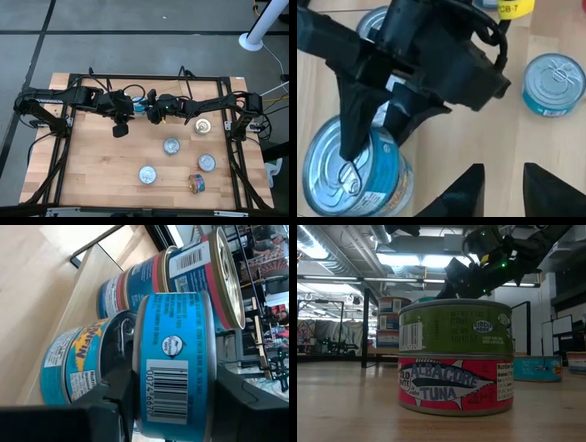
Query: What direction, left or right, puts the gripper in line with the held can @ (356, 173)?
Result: left
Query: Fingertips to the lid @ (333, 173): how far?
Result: 17.7 cm
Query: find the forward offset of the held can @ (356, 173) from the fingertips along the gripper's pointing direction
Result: 10.6 cm
